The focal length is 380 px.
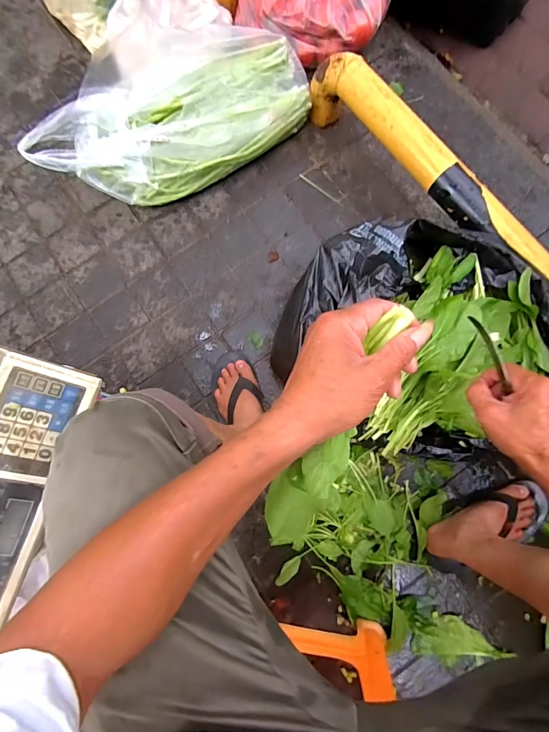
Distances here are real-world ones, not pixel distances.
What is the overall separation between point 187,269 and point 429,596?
33.35 inches

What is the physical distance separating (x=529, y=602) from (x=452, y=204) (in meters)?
0.654

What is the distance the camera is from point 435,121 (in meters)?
0.928

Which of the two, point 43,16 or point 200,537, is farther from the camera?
point 43,16

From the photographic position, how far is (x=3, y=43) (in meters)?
0.985

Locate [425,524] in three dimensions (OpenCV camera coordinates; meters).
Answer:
(0.300, 0.315, 0.743)

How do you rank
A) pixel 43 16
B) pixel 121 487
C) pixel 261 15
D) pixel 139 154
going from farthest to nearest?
pixel 43 16 > pixel 261 15 > pixel 139 154 > pixel 121 487

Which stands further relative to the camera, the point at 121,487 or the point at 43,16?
the point at 43,16

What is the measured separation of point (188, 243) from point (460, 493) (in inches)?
31.61

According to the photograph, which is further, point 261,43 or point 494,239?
point 261,43

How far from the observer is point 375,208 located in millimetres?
882

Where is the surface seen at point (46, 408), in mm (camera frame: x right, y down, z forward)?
(-251, 46, 415)

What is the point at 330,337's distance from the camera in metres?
0.252

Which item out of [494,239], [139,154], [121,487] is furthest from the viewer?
[139,154]

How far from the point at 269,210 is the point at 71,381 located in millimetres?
639

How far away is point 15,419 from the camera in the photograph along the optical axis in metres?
0.397

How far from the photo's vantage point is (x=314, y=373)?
24.8 cm

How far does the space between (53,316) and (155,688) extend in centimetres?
78.1

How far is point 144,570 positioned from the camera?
0.794 feet

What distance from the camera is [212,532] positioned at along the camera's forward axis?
26.1 cm

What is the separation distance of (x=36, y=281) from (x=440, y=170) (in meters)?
0.894

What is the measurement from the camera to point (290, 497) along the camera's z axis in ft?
1.114

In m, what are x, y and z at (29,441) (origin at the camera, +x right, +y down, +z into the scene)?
(-0.265, 0.082, 0.407)
